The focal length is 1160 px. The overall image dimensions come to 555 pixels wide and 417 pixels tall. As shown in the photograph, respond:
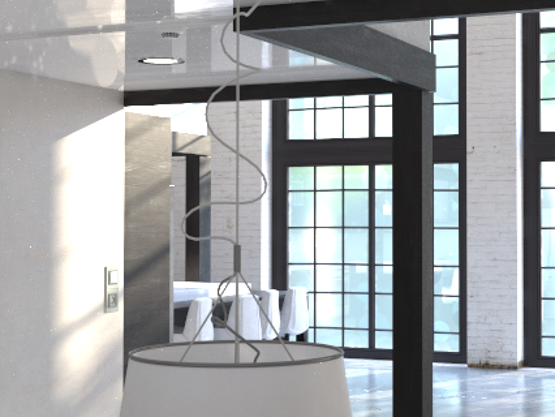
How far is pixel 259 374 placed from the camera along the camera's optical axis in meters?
1.62

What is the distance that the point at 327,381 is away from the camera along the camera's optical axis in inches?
66.3

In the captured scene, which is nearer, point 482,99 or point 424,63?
point 424,63

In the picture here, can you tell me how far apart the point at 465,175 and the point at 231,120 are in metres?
2.87

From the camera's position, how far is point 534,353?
40.0 feet

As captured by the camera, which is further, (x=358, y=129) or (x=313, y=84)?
(x=358, y=129)

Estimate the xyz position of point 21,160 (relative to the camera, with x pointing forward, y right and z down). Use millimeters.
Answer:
(5851, -1272, -238)

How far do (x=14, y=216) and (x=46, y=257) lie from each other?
319 mm

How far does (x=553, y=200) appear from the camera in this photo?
40.0ft

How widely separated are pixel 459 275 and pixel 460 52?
2.45 metres

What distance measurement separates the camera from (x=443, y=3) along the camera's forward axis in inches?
145

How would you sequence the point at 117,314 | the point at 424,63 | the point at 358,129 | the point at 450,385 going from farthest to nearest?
the point at 358,129 > the point at 450,385 > the point at 117,314 > the point at 424,63

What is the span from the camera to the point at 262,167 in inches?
528

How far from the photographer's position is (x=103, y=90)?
21.2ft

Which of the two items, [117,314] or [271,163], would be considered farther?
[271,163]

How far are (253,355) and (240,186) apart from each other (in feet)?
38.1

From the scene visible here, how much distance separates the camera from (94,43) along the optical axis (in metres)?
4.89

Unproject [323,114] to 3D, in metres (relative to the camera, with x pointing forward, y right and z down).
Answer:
(13.41, 0.54, -1.10)

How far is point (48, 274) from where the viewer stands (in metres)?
6.04

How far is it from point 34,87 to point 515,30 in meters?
7.28

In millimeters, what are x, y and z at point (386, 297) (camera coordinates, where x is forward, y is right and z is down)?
(13028, 1233, 1009)

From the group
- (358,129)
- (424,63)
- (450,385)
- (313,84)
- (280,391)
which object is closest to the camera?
(280,391)

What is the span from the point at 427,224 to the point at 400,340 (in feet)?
1.95
